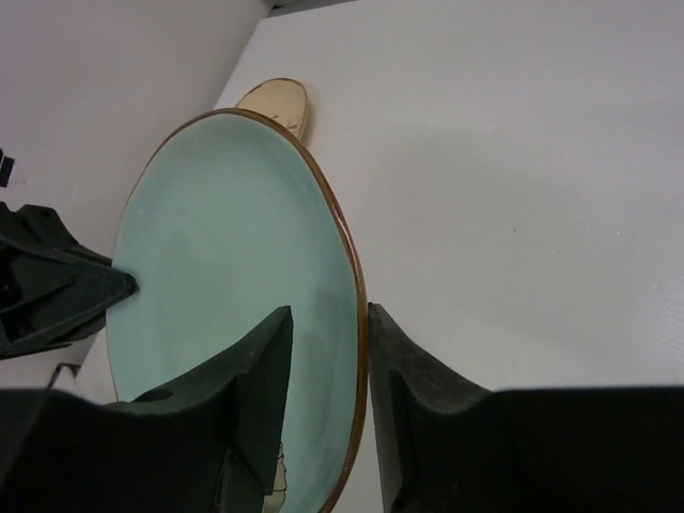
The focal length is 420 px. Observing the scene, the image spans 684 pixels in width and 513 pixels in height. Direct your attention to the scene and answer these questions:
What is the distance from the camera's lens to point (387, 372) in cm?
8.8

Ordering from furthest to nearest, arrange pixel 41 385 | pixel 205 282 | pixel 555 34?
pixel 41 385, pixel 555 34, pixel 205 282

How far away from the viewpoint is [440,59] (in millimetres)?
442

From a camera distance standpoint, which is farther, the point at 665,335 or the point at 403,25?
the point at 403,25

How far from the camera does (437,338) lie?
0.34 metres

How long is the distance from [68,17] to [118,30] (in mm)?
62

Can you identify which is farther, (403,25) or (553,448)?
(403,25)

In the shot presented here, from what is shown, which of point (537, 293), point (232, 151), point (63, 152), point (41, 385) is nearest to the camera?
point (232, 151)

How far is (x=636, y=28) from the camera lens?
0.33 meters

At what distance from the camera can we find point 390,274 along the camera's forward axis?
0.39 meters

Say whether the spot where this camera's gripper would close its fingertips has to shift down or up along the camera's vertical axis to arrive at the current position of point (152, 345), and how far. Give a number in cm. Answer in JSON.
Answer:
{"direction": "down", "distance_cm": 3.1}

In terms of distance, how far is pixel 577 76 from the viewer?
0.34 m

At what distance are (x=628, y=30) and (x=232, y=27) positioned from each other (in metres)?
0.61

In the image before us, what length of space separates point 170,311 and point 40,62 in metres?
0.56

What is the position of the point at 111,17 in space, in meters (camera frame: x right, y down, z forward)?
(-0.341, -0.355, 0.612)

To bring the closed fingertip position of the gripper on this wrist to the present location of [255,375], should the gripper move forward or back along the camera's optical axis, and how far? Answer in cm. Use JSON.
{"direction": "back", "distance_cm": 6.4}

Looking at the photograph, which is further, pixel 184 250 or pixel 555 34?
pixel 555 34

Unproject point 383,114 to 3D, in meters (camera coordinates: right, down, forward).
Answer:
(0.043, -0.160, 0.466)

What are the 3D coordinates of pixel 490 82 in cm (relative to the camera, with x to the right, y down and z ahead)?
(13.6, -16.5, 39.2)

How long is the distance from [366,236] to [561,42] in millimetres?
242

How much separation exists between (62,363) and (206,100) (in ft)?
1.72

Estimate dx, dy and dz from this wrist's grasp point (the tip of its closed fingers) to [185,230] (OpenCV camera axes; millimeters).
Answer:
(-79, -35, 76)

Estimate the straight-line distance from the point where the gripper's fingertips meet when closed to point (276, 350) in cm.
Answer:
4.9

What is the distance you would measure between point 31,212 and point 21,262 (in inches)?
1.43

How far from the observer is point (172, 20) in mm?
662

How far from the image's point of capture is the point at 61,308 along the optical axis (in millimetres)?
255

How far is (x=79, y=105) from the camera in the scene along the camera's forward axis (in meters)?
0.62
